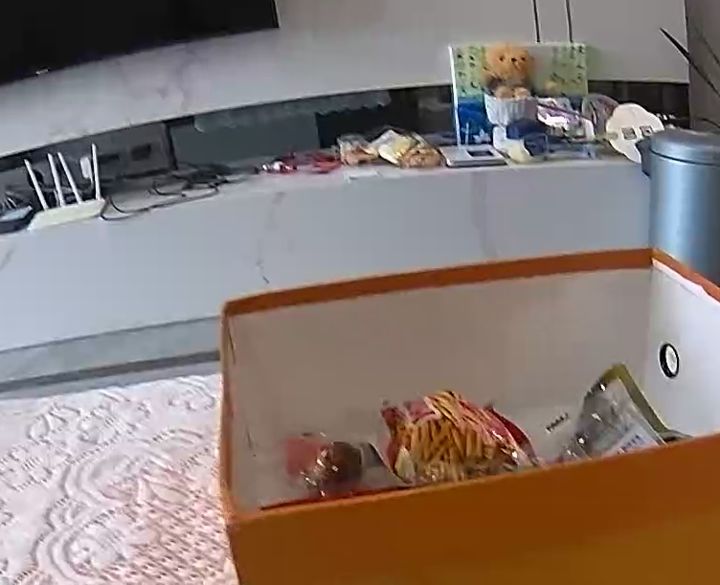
- I want to know how far the grey-green packet at (615,420) is from the camera. [inches] Roughly is fine.
- 15 in.
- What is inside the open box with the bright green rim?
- The box's rim is orange, not green.
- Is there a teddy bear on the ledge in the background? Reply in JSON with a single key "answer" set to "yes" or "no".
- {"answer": "yes"}
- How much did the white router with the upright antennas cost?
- The photo can't show what the router cost, so I can't tell.
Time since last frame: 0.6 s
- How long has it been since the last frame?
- It has been 0.6 s since the last frame.
- need distance pixel (132,443) to the red-and-yellow snack bag at (457,435)
[inches] Roughly is fine.
- 10 in.
- Quick one: depth of the red-and-yellow snack bag at (457,435) in inches? Roughly is fine.
- 14 in.
